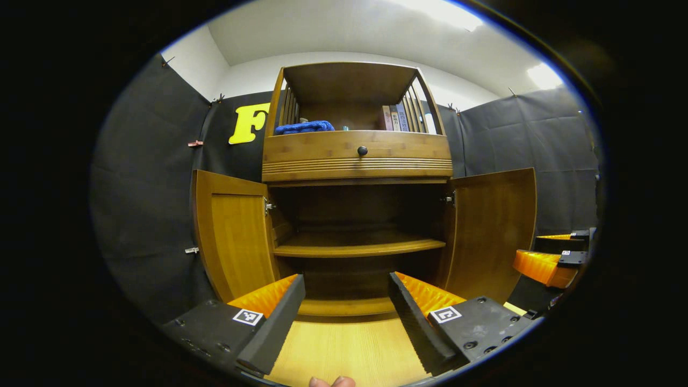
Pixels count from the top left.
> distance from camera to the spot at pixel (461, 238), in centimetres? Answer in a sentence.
The spot at pixel (461, 238) is at a depth of 38.4 cm.
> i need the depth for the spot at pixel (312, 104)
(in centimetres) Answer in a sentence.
The camera is separated from the spot at pixel (312, 104) by 85.6 cm.
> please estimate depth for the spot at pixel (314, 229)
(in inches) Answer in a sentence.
From where the picture was taken, the spot at pixel (314, 229) is about 32.6 in away.
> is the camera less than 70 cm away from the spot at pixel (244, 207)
yes
